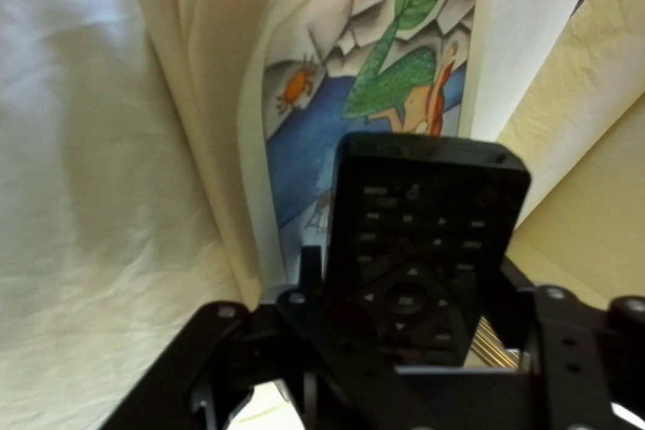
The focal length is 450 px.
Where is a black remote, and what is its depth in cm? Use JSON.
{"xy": [428, 190], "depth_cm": 12.8}
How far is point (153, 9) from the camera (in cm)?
11.9
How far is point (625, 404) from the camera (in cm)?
11.4
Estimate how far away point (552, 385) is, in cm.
8.2
